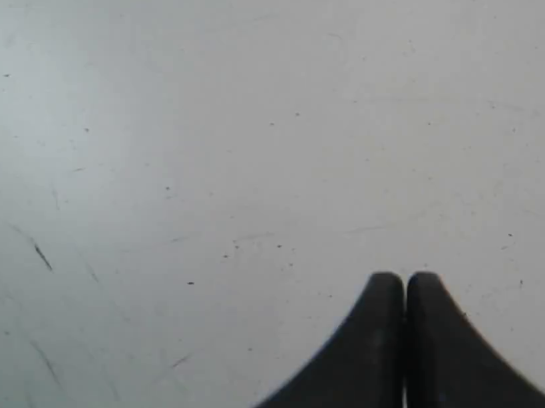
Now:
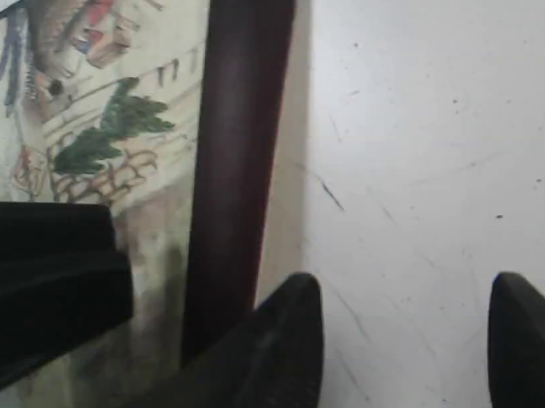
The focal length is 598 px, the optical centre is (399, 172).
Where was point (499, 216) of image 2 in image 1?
[189, 283]
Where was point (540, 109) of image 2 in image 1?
[232, 202]
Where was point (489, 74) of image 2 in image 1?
[197, 171]
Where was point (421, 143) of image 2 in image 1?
[132, 218]
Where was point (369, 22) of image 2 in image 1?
[102, 113]
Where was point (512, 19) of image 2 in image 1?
[220, 132]
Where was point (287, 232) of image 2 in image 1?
out of view
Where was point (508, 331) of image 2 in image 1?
on the gripper
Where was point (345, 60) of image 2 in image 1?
[74, 140]
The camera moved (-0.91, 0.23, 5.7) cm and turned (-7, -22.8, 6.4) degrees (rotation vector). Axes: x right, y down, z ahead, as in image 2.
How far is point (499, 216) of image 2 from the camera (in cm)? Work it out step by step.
Same point in image 1: (189, 283)
Lens distortion: small
With the camera's turn undone = (189, 283) rotated by (7, 22.8, -6.4) degrees = (445, 212)
Disparity in x = 445 - 499 = -54 px
Pixels from centre = 445 - 399 = 46 px
Depth = (focal length × move right - pixels from centre × move ahead) / disparity = (598 × (-0.91) - 46 × 5.7) / (-54) = (-544.18 - 262.2) / (-54) = -806.38 / (-54) = 14.9 cm
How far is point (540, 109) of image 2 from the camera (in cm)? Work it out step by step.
Same point in image 1: (232, 202)
Lens distortion: small
With the camera's turn undone = (232, 202) rotated by (7, 22.8, -6.4) degrees = (474, 133)
Disparity in x = 474 - 540 = -66 px
Pixels from centre = 474 - 399 = 75 px
Depth = (focal length × move right - pixels from centre × move ahead) / disparity = (598 × (-0.91) - 75 × 5.7) / (-66) = (-544.18 - 427.5) / (-66) = -971.68 / (-66) = 14.7 cm
